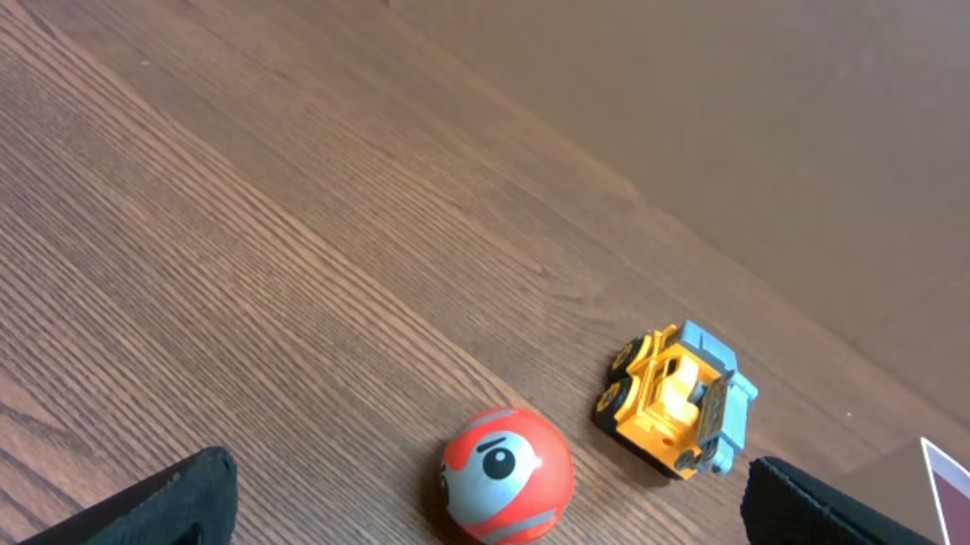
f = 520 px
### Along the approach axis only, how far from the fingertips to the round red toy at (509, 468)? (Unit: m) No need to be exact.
Counting only the direction the gripper points, the round red toy at (509, 468) is ahead of the jaw tips by 0.08m.

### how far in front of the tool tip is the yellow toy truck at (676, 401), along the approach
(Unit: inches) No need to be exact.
The along-axis distance from the fingertips to the yellow toy truck at (676, 401) works out to 6in.

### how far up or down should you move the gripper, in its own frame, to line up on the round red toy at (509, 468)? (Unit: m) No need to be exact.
The gripper's vertical error to the round red toy at (509, 468), expressed in its own frame, is 0.08m down.

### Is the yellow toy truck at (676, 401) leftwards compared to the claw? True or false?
False

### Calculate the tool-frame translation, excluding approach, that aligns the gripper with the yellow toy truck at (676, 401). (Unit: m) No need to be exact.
To center the yellow toy truck at (676, 401) on the tool axis, the gripper moves 0.10m right and 0.10m down.

